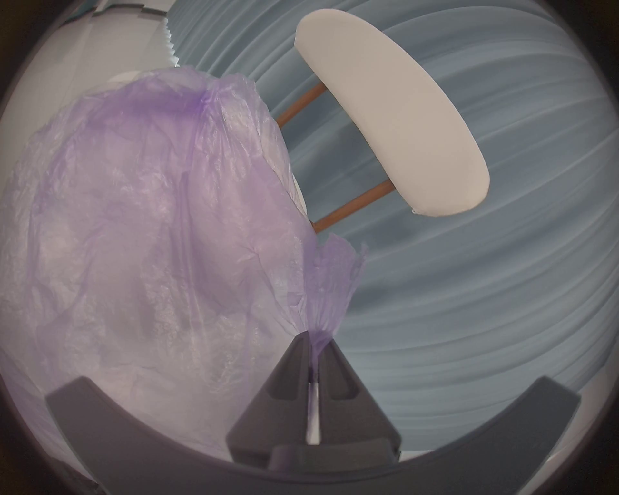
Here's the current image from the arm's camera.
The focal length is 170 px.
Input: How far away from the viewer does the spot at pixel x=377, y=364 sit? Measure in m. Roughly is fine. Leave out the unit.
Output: 0.68
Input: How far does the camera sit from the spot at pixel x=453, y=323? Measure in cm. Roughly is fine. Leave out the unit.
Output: 46
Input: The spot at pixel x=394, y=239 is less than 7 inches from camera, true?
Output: nope
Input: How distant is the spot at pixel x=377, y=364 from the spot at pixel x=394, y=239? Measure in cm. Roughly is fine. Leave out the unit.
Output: 64
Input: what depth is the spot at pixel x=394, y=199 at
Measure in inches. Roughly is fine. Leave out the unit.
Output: 17
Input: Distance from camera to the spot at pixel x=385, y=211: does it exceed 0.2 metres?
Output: yep
